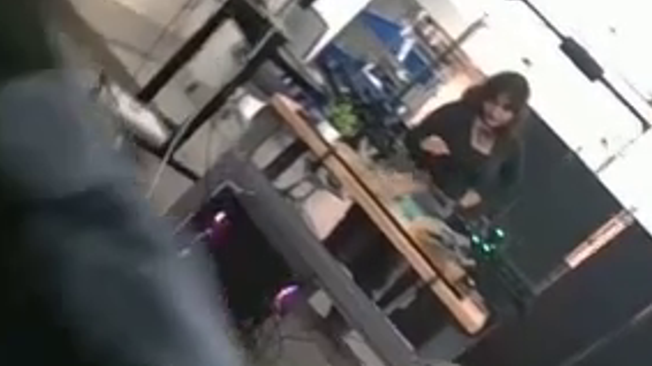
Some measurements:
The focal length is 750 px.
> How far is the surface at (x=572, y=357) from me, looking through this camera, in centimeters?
About 429.7 centimeters from the camera.
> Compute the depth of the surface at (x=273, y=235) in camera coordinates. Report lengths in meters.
The depth is 2.915 meters.
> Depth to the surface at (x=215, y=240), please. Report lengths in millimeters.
The camera is 2973 millimeters from the surface at (x=215, y=240).
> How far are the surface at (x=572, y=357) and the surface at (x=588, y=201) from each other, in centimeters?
They're about 91.7 centimeters apart.
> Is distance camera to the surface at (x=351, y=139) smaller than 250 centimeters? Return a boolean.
False
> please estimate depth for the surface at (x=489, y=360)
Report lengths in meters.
I'd estimate 4.428 meters.
